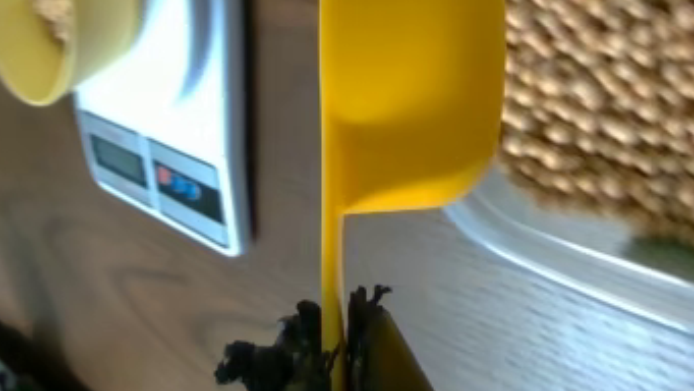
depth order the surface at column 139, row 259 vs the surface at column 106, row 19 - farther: surface at column 139, row 259
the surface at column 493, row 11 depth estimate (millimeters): 110
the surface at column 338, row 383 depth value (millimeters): 81
